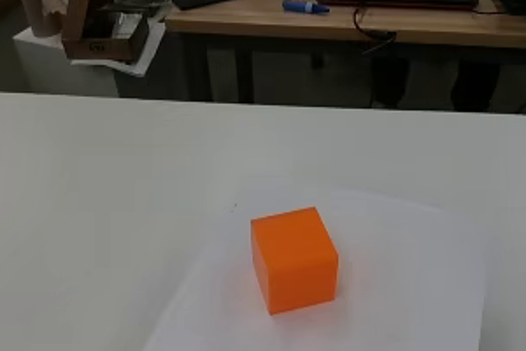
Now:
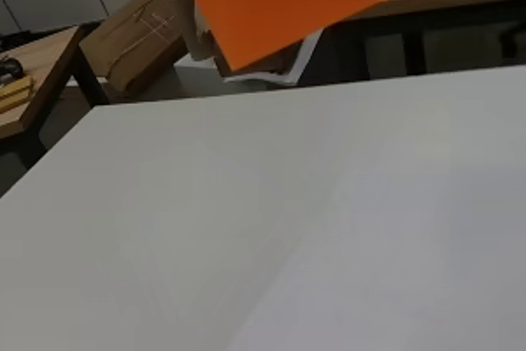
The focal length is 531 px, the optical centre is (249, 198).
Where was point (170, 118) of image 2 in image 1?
[61, 113]
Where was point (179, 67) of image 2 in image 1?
[19, 41]
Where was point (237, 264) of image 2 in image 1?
[144, 238]
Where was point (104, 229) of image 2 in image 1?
[17, 208]
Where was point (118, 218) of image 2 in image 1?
[29, 200]
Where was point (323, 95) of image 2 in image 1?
[196, 110]
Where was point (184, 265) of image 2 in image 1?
[100, 239]
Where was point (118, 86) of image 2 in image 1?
out of view
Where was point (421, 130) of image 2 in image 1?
[269, 147]
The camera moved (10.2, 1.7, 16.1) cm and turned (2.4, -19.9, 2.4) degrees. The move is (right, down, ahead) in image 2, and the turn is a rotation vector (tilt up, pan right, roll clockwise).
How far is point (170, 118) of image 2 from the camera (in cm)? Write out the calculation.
Same point in image 1: (61, 113)
Lens distortion: small
Corrected for the turn = (61, 113) rotated by (-2.4, 19.9, -2.4) degrees = (251, 144)
Shift in x = 251 - 170 = 81 px
Pixels from centre = 251 - 249 = 2 px
Depth = (focal length * move right - pixels from centre * move ahead) / shift = (531 * 10.2 - 2 * 16.1) / 81 = (5416.2 - 32.2) / 81 = 5384 / 81 = 66.5 cm
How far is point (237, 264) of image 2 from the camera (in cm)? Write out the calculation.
Same point in image 1: (144, 238)
Lens distortion: small
Corrected for the turn = (144, 238) rotated by (-2.4, 19.9, -2.4) degrees = (333, 261)
Shift in x = 333 - 237 = 96 px
Pixels from centre = 333 - 249 = 84 px
Depth = (focal length * move right - pixels from centre * move ahead) / shift = (531 * 10.2 - 84 * 16.1) / 96 = (5416.2 - 1352.4) / 96 = 4063.8 / 96 = 42.3 cm
